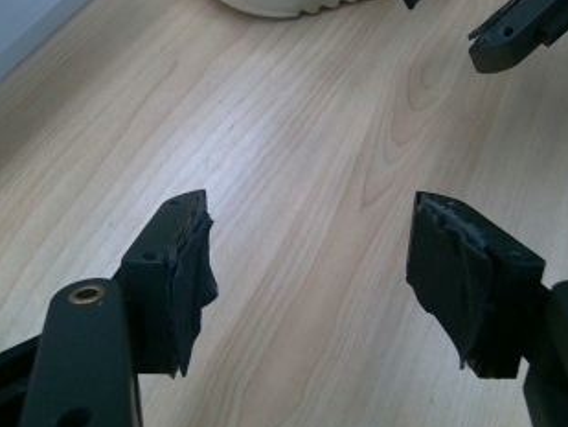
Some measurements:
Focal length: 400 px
[request] What is the true 3D distance from point column 554, row 411 to point column 124, row 57? Use meters. Reply in plain English.
[reply] Straight-line distance, point column 554, row 411 to point column 124, row 57: 0.232 m.
[request] Work out which of point column 414, row 19 and point column 385, row 391 is closer to the camera. Use a full sentence.
[reply] Checking point column 414, row 19 against point column 385, row 391, the one with less depth is point column 385, row 391.
[request] How much further away from here is point column 124, row 57 than point column 567, row 396? Use meters. Use a full sentence.
[reply] Behind point column 567, row 396, at a greater camera distance, sits point column 124, row 57, by 0.154 m.
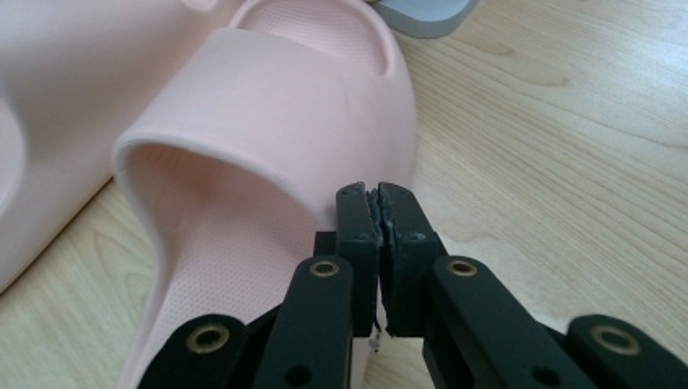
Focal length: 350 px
[request] What is the true 3D distance from point column 215, row 229 to point column 406, row 287? Use meters. Reply in plain English.
[reply] Straight-line distance, point column 215, row 229 to point column 406, row 287: 0.119 m.
[request] Work out which of point column 510, row 36 and point column 150, row 281 is closer to the camera. Use a full sentence.
[reply] Checking point column 510, row 36 against point column 150, row 281, the one with less depth is point column 150, row 281.
[request] How much further away from here is point column 21, row 78 than point column 406, row 287? Use meters. Use a full sentence.
[reply] Behind point column 406, row 287, at a greater camera distance, sits point column 21, row 78, by 0.067 m.
